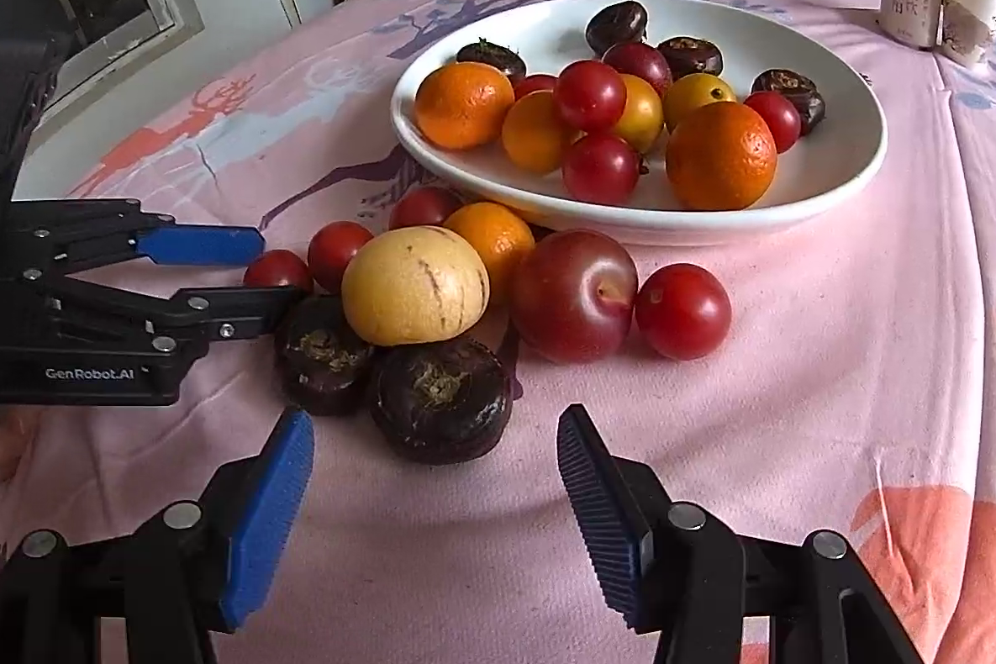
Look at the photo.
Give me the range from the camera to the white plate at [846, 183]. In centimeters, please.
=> Approx. 13.9 centimeters.
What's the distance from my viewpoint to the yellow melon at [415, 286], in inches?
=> Approx. 5.3 inches.
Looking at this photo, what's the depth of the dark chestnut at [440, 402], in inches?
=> Approx. 5.5 inches.
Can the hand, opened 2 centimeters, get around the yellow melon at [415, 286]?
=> No.
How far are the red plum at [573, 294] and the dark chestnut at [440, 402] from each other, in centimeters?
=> Approx. 4.7 centimeters.
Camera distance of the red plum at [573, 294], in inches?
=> Approx. 5.6 inches.
